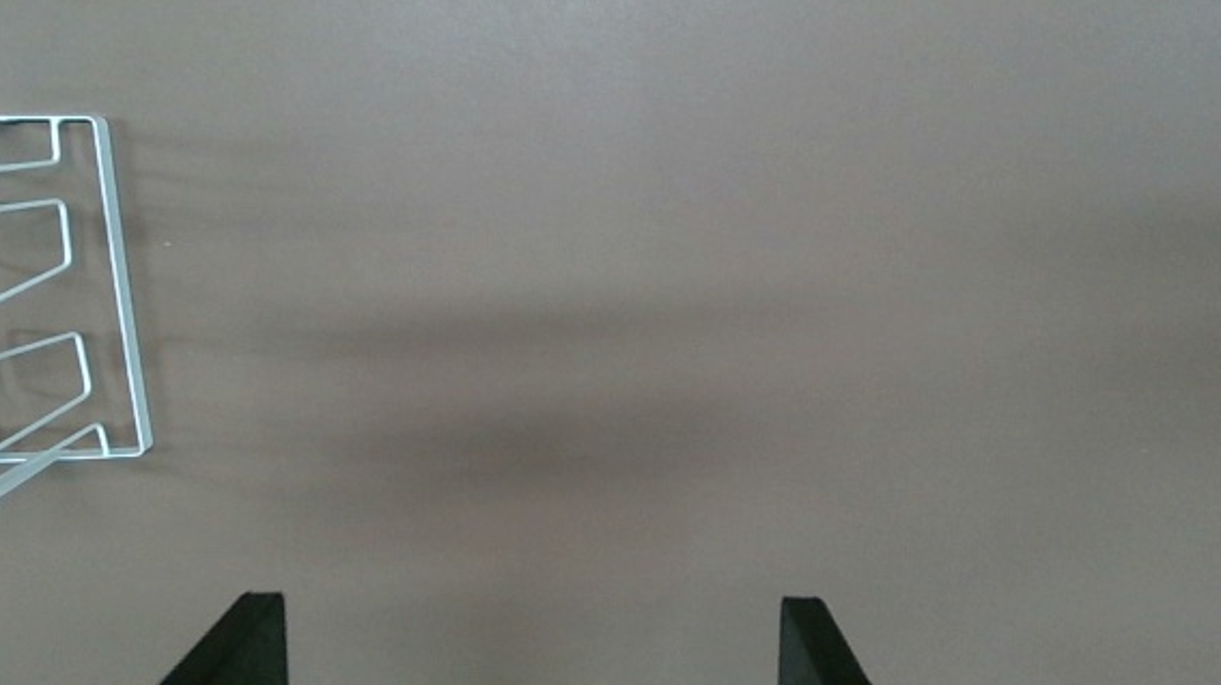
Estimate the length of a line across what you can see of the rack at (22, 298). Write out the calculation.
Physical size ≈ 23.7 cm
Edge pixels: (23, 115), (23, 481)
Size in pixels = 481 − 115 = 366 px
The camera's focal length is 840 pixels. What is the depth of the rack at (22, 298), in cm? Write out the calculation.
Depth = focal length × physical size / size in pixels = 840 × 23.7 / 366 = 54.4 cm
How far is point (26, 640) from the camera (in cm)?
59.8
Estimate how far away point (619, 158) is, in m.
0.54
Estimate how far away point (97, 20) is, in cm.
51.0
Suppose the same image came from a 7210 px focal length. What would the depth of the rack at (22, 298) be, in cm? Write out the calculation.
Depth = focal length × physical size / size in pixels = 7210 × 23.7 / 366 = 466.9 cm
